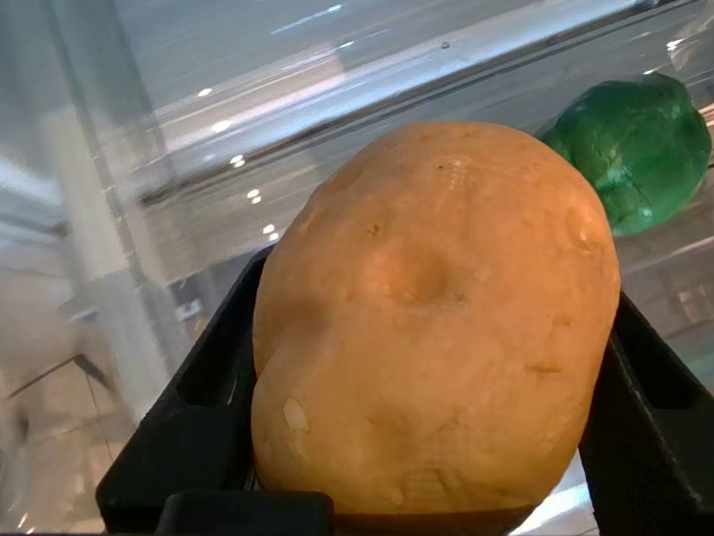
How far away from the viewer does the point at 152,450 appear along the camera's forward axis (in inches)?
2.82

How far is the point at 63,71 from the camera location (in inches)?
10.18

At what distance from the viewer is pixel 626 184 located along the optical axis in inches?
8.44

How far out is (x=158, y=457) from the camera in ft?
0.231

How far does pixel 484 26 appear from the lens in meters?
0.289

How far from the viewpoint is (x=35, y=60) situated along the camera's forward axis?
0.829 ft

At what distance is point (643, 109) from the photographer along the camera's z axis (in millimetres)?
215
